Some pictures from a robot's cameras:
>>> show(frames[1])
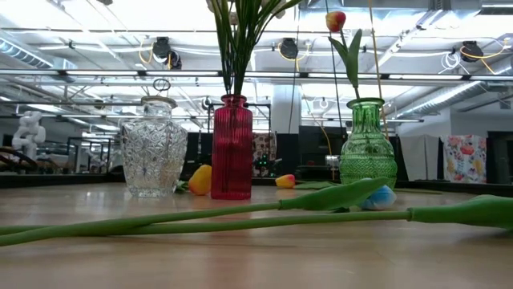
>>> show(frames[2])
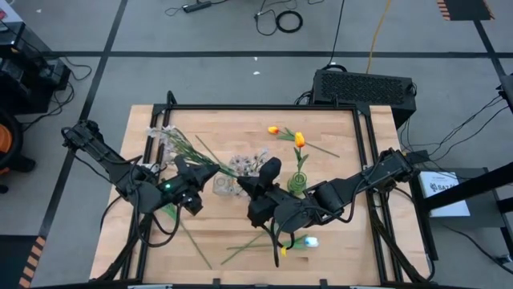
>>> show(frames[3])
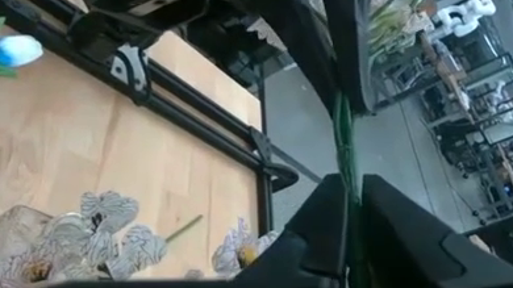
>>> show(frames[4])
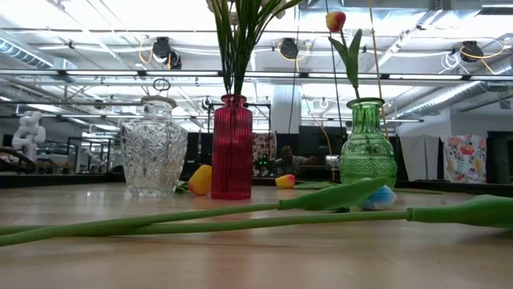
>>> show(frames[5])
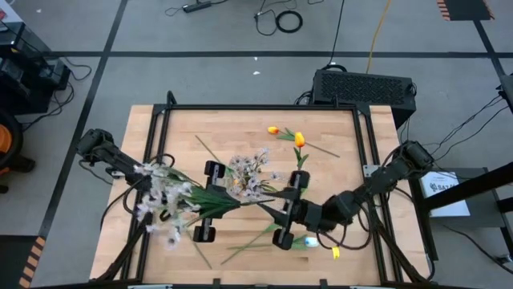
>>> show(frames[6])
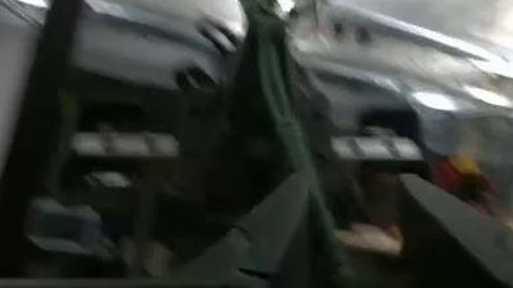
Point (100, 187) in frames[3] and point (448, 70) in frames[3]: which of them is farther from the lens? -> point (448, 70) in frames[3]
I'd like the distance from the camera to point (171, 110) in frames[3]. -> around 646 mm
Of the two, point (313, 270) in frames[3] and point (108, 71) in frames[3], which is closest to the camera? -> point (313, 270) in frames[3]
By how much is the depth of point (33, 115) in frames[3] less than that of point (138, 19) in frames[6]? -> 4079 mm
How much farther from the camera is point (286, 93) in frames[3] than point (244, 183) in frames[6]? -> 2841 mm
